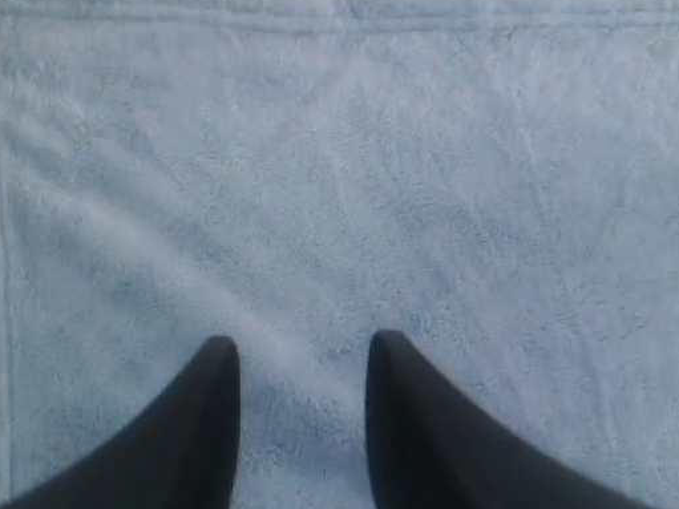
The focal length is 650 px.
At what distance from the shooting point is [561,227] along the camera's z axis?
0.980 ft

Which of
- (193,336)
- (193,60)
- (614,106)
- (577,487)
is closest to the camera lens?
(577,487)

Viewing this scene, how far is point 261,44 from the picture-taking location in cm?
29.2

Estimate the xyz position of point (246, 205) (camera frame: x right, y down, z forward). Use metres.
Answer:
(-0.038, -0.020, 0.268)

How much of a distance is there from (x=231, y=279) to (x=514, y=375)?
0.121m

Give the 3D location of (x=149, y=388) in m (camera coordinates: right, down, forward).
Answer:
(-0.070, 0.049, 0.238)

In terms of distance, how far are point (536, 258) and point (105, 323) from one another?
181 mm

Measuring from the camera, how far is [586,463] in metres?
0.270

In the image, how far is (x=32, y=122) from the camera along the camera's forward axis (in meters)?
0.258

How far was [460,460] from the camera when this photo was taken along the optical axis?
7.6cm

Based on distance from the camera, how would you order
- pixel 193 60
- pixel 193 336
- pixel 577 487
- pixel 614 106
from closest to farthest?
pixel 577 487 < pixel 193 336 < pixel 193 60 < pixel 614 106

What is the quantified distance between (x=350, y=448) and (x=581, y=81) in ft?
0.682

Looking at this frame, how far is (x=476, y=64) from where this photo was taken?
0.315m

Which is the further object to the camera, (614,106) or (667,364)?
(614,106)

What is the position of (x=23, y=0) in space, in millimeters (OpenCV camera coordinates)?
(-135, -108, 272)

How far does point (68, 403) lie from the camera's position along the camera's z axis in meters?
0.231

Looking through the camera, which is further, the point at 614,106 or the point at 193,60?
the point at 614,106

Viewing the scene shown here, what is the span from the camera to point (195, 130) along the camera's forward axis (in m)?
0.272

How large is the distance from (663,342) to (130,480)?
278 mm

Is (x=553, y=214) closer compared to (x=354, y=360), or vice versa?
(x=354, y=360)

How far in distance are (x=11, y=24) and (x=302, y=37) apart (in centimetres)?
12.4

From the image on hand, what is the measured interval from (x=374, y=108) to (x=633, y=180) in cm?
12.6

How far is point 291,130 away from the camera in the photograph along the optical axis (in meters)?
0.282
